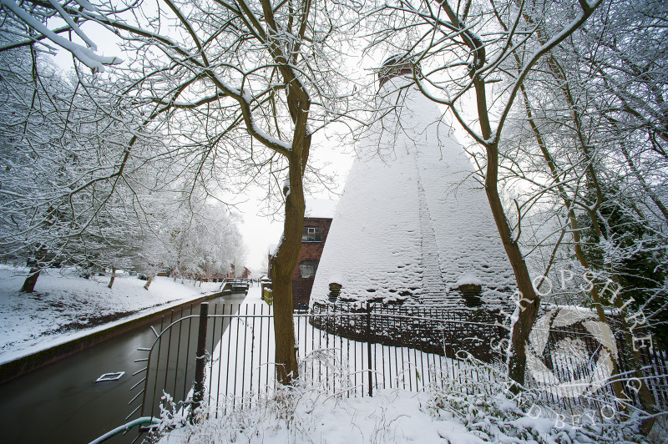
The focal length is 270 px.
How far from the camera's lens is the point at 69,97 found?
3869 mm

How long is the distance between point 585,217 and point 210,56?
9.10 meters

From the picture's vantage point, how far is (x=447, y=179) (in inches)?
415

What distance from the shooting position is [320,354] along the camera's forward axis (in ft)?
15.1

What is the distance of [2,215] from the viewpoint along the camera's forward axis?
629 centimetres

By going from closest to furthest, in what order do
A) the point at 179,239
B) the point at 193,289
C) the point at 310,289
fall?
the point at 310,289 < the point at 179,239 < the point at 193,289

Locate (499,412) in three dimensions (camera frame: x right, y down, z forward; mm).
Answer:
(2019, 2324, 3303)

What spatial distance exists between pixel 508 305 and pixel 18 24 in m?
11.2

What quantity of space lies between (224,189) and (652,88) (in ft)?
26.6

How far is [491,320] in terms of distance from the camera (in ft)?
25.1

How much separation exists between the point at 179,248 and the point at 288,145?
2690 centimetres

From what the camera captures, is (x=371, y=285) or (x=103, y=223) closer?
(x=371, y=285)

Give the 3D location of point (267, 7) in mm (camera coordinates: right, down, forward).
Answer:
(-965, -3126, 3943)

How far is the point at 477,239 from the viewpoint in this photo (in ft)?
30.1

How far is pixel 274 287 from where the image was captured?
432 centimetres

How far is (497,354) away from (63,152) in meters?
10.3

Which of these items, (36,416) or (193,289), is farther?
(193,289)

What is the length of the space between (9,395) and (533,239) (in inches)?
534

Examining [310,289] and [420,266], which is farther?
[310,289]

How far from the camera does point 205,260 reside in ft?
105

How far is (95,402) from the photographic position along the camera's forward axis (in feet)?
16.7

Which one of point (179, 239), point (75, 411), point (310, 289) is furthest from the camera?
point (179, 239)

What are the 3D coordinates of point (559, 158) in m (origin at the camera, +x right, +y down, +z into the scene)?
(5.50, -1.54, 6.63)
